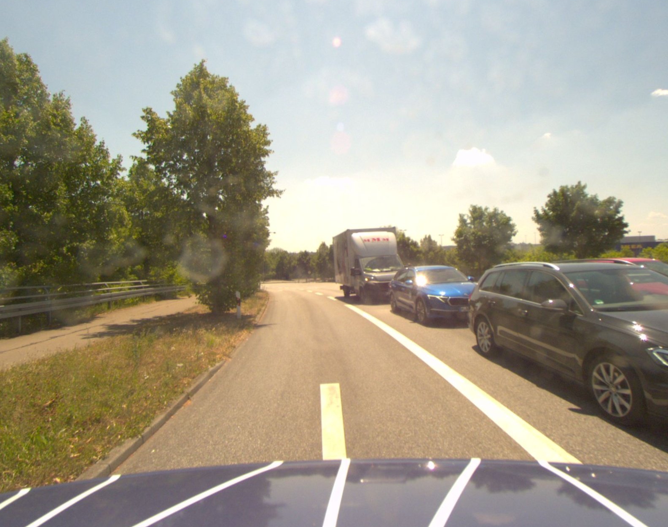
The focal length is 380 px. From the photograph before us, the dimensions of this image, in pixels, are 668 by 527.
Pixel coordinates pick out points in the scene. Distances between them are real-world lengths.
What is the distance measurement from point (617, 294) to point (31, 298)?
45.4ft

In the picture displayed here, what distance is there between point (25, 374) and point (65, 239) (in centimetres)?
778

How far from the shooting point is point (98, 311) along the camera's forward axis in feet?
48.2

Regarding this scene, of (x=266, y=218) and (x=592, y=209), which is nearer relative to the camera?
(x=266, y=218)

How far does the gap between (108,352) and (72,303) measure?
21.4ft

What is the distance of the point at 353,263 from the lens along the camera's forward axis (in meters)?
17.5

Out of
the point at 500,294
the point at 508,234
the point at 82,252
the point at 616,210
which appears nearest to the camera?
the point at 500,294

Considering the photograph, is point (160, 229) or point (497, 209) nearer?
point (160, 229)

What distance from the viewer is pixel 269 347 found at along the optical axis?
832 cm

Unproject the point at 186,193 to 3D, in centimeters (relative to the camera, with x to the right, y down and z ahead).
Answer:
(-444, -211, 1180)

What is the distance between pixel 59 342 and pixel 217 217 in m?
5.71

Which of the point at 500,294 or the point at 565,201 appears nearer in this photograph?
the point at 500,294

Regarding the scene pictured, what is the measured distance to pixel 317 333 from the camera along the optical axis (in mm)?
9804

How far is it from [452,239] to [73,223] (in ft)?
128

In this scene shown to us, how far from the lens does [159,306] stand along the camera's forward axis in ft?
60.3

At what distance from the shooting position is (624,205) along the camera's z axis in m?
31.5

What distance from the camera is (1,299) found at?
1061 centimetres

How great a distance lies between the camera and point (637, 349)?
3.21 meters

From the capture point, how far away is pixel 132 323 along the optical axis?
12.4 meters

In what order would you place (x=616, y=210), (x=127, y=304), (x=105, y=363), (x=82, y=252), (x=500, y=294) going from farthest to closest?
(x=616, y=210) > (x=127, y=304) > (x=82, y=252) > (x=105, y=363) > (x=500, y=294)

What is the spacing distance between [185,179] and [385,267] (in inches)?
359

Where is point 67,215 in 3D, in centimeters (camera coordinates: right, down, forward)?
(-785, -142, 1164)

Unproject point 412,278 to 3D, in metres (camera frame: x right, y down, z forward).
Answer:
(2.21, 0.43, 10.53)
